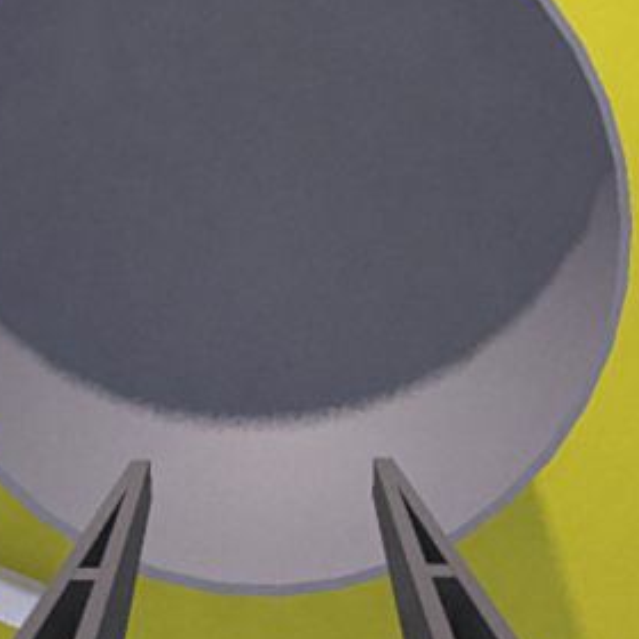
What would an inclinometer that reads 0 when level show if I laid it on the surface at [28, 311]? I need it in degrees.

~55 degrees.

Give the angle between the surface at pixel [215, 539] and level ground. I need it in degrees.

~69 degrees.

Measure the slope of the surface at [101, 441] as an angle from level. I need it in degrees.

~58 degrees.

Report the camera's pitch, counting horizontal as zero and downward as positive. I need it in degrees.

~82 degrees.

